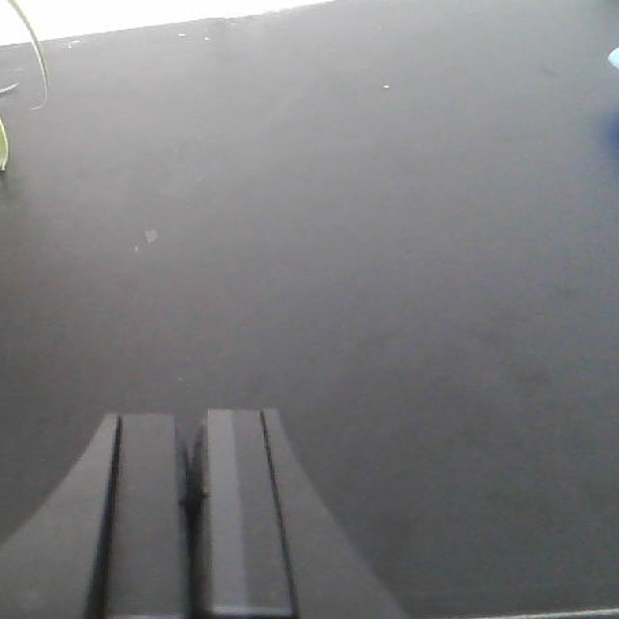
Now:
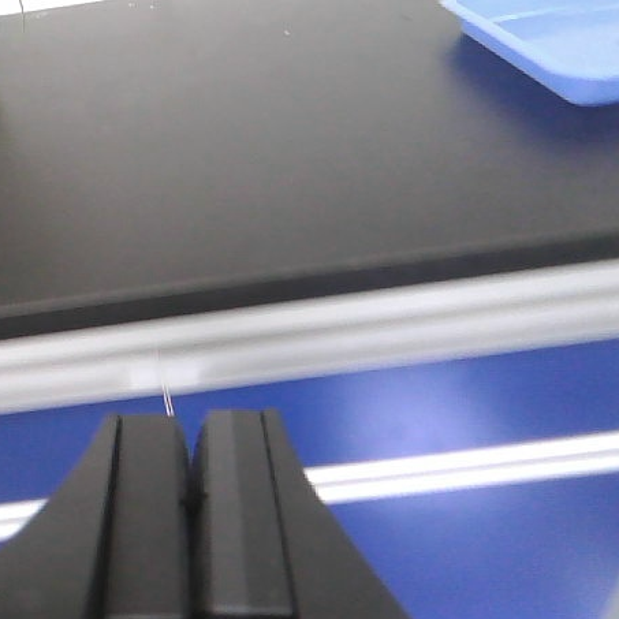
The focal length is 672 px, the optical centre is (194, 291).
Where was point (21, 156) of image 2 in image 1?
[37, 275]
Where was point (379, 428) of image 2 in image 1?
out of view
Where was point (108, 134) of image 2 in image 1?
[156, 244]
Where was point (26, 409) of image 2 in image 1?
out of view
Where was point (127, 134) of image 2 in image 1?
[182, 247]
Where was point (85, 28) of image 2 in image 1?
[124, 66]
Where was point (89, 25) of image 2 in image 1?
[129, 62]
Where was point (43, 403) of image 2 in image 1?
out of view
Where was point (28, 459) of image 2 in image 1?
out of view
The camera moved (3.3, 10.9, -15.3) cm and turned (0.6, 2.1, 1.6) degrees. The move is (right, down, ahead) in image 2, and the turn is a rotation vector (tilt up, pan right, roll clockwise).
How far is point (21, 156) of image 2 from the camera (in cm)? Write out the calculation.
Same point in image 1: (37, 275)
Lens distortion: small
Without the rotation = (37, 275) rotated by (-0.6, -2.1, -1.6) degrees = (11, 287)
Parallax in y = 287 − 156 = 131 px
Pixels from centre = 287 − 291 = -4 px
Depth = (focal length × move down − pixels from centre × move ahead) ÷ parallax = (672 × 10.9 − (-4) × (-15.3)) ÷ 131 = (7324.8 − 61.2) ÷ 131 = 7263.6 ÷ 131 = 55.4 cm
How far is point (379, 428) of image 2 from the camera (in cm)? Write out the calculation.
Same point in image 1: out of view, so can't triangulate
Estimated depth ≈ 47.4 cm
